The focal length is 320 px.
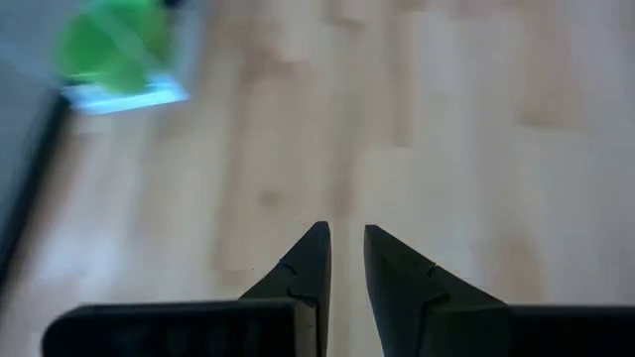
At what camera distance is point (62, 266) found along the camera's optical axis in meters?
0.32

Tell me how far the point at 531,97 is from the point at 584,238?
120 millimetres

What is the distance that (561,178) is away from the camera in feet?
0.79

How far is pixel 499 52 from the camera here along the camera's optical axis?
0.29m

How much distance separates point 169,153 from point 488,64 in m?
0.33

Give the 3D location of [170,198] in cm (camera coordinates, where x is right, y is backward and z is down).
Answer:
(-15.0, -31.9, 1.7)

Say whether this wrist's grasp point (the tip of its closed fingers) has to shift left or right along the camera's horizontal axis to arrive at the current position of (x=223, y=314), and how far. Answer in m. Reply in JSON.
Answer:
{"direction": "left", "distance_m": 0.021}

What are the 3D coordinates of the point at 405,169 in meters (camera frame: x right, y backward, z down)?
(0.072, -0.273, -0.010)

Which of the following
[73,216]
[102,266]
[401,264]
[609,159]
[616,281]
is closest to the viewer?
[401,264]

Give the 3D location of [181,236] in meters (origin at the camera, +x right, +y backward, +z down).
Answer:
(-0.131, -0.302, 0.052)

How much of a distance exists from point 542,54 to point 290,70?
9.24 inches

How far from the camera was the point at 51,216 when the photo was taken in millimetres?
348

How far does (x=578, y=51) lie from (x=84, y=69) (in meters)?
0.47

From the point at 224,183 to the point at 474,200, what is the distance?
0.726 ft

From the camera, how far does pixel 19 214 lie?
34.3 cm

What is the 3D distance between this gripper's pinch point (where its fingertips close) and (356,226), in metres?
0.16

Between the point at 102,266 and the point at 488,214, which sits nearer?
the point at 488,214

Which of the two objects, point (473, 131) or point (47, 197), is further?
point (47, 197)

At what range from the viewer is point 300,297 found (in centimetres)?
6.1

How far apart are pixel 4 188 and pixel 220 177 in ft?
0.85

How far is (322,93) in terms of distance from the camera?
1.049ft

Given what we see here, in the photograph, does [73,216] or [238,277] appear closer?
[238,277]

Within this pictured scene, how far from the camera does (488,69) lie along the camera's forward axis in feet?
0.94

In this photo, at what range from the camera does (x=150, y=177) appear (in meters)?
0.34

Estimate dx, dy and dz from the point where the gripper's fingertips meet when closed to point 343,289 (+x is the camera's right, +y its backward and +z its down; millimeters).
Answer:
(8, -141, 65)

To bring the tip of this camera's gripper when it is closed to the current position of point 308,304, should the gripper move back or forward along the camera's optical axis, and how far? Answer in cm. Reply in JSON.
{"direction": "back", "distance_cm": 5.3}

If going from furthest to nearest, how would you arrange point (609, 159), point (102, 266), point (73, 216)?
point (73, 216) → point (102, 266) → point (609, 159)
